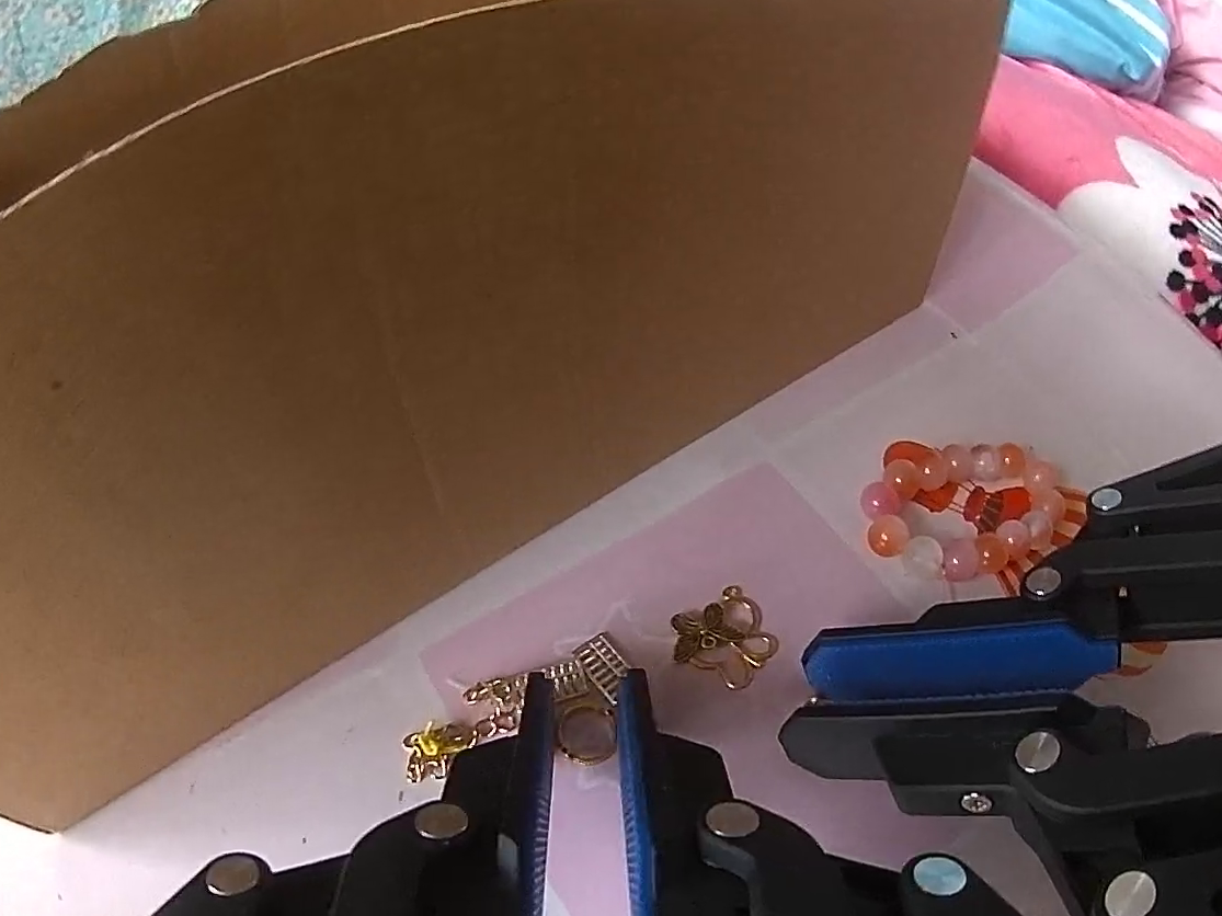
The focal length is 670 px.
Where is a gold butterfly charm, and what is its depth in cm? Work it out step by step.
Location: (722, 640)
Edge pixels: (702, 608), (746, 687)
Size in the image = √((746 − 702)² + (687 − 608)²) = 90 px
Physical size ≈ 1.9 cm
Depth = focal length × physical size ÷ size in the image = 670 × 1.9 ÷ 90 = 14.1 cm
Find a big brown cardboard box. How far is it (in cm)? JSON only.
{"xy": [386, 358], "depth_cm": 8.7}
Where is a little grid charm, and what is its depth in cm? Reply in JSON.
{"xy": [600, 665], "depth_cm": 13.1}
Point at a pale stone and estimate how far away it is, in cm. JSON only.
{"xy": [585, 739], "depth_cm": 12.2}
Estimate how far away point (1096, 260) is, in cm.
21.3
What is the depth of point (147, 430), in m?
0.069
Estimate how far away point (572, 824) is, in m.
0.113
